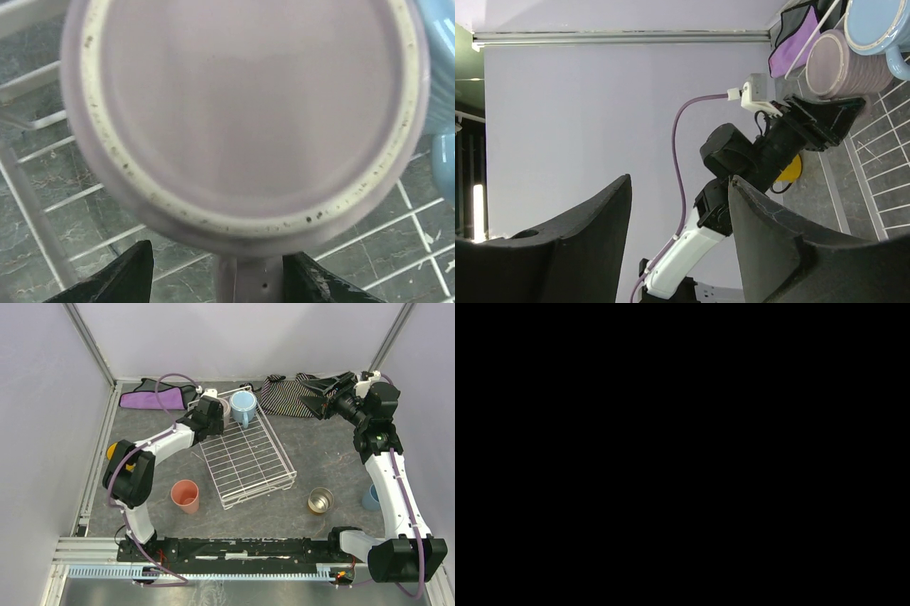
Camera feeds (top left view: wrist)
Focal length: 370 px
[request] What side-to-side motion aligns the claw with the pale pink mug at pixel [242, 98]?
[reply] right by 0.8 cm
